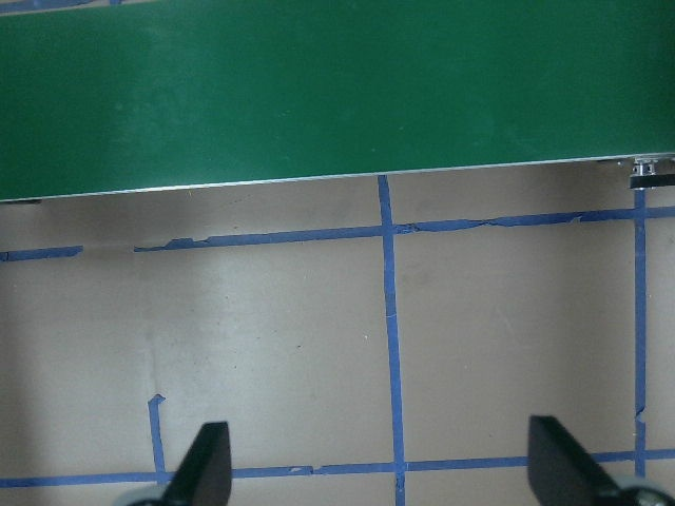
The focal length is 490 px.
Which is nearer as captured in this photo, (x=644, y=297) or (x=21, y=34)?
(x=21, y=34)

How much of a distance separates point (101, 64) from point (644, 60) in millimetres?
434

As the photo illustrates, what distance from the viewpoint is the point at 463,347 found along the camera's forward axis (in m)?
0.481

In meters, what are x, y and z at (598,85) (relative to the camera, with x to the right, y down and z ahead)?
(0.202, -0.131, 0.384)

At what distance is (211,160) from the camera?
0.400 metres

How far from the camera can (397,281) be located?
0.477 metres

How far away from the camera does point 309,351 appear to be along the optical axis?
48.7 cm

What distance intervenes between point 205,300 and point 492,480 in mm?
341

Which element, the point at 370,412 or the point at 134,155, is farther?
the point at 370,412

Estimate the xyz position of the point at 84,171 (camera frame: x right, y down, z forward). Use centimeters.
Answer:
(-21.3, -6.7, 40.4)

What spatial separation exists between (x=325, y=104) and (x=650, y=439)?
450 mm

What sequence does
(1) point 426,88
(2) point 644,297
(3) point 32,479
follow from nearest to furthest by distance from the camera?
(1) point 426,88 < (2) point 644,297 < (3) point 32,479

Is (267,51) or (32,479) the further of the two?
(32,479)

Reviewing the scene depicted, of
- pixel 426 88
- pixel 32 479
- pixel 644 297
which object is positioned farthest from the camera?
pixel 32 479

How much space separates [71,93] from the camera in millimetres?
399

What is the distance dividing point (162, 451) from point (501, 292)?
1.247 feet

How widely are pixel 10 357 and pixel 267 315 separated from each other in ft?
0.893

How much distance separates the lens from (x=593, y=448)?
19.09 inches

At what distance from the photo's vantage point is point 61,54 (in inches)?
15.62

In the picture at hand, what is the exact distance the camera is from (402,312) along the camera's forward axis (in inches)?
18.89

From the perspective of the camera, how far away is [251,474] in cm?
50.2

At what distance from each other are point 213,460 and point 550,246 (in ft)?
1.369

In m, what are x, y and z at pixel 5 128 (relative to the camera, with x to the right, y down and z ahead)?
(-0.279, -0.103, 0.404)
